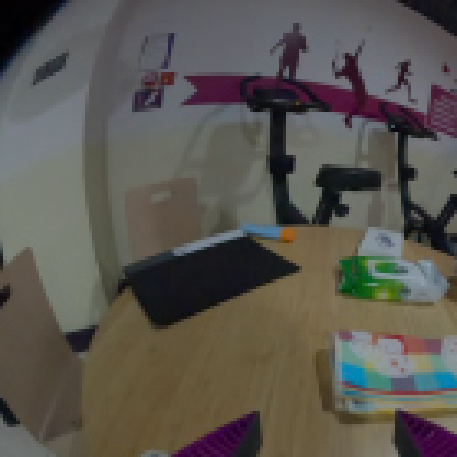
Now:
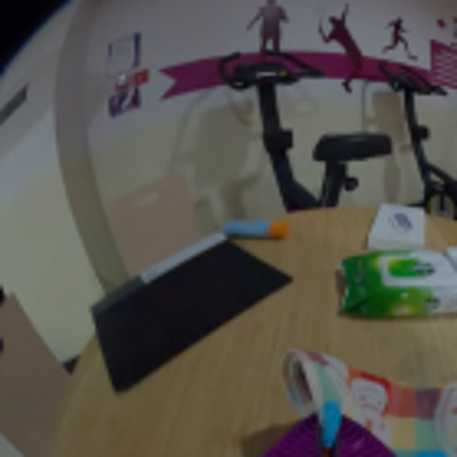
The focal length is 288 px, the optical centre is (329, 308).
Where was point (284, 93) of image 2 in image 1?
[292, 121]
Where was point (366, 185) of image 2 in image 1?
[354, 214]
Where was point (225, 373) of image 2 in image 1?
[253, 320]
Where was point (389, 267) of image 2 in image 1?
[375, 266]
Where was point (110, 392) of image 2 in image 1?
[148, 328]
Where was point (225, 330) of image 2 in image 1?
[250, 295]
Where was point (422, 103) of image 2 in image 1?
[414, 145]
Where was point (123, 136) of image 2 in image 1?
[140, 132]
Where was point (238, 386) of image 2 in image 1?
[264, 328]
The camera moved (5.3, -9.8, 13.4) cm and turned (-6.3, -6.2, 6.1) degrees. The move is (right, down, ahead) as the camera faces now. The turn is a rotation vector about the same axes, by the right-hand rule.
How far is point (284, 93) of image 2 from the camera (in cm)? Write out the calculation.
In image 1: (292, 121)
Lens distortion: too large to triangulate
Depth by eye: about 150.3 cm
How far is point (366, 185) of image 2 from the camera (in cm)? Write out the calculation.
In image 1: (354, 214)
Lens distortion: too large to triangulate
Depth by eye: about 227.9 cm
